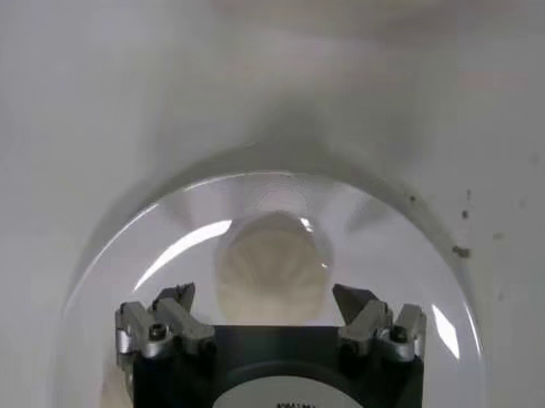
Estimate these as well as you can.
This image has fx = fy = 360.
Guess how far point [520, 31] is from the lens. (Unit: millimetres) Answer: about 300 mm
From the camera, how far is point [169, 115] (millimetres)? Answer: about 280 mm
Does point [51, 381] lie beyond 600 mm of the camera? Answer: no
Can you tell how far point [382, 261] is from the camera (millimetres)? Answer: about 282 mm
